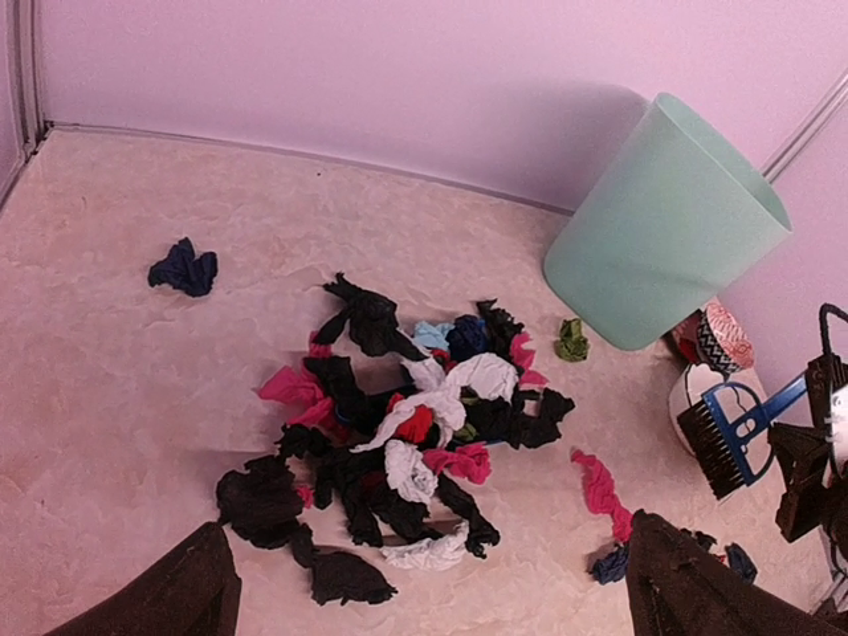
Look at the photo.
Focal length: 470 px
Along the gripper's pointing direction, would the pink strip near (x=599, y=484) lie beyond a 100mm advance?
(A) Yes
(B) No
A
left or right of the gripper, the blue brush near (x=720, y=443)?
(A) right
(B) left
A
So how far away from us is the blue brush near (x=720, y=443) in this picture?
(A) 359mm
(B) 726mm
A
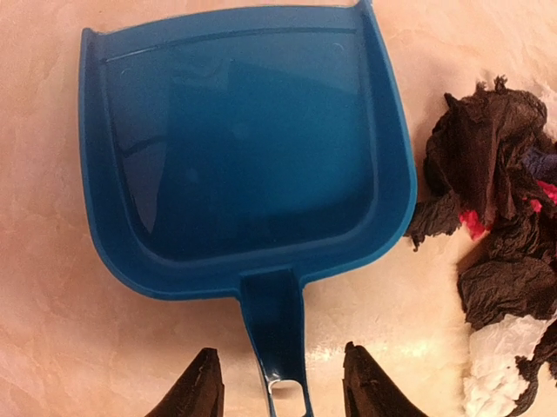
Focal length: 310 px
Along the gripper's pointing direction, would the blue dustpan near (x=248, y=164) lie beyond a 30mm advance?
(A) Yes
(B) No
A
left or right of the gripper, the blue dustpan near (x=248, y=164)?
(A) left
(B) right
A
